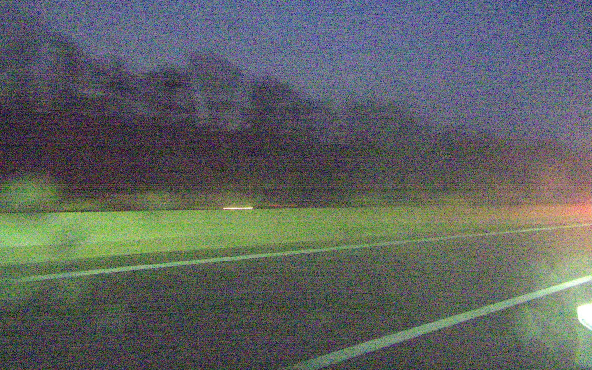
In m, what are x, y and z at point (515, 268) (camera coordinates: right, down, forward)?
(4.27, 1.54, 5.96)

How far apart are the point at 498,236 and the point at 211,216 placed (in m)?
8.92

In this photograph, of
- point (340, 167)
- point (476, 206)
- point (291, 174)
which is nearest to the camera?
point (476, 206)

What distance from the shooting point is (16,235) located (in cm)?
569

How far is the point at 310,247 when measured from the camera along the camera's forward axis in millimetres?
7367

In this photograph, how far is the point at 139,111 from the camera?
31634 millimetres

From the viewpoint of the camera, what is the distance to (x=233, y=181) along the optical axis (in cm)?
3554

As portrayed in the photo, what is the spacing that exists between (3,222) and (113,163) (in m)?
28.1

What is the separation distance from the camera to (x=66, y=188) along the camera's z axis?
2718 centimetres

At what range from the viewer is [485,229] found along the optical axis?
11.3 meters

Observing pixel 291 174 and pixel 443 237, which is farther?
pixel 291 174

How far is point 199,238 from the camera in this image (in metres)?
7.23

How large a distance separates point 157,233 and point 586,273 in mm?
8584

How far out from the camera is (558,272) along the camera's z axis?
18.7ft

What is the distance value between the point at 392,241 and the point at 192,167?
30.2 meters

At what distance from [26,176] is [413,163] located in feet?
161

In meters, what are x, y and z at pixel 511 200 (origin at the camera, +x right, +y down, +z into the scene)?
(10.69, 0.65, 15.18)

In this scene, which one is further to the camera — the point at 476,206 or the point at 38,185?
the point at 38,185

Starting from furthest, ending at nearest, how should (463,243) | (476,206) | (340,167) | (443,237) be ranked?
(340,167) → (476,206) → (443,237) → (463,243)

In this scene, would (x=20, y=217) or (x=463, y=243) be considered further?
(x=463, y=243)

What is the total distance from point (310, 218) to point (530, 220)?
12705 millimetres

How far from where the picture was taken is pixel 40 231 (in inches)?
230

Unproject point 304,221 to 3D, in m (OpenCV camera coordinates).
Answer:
(0.18, 0.95, 8.81)
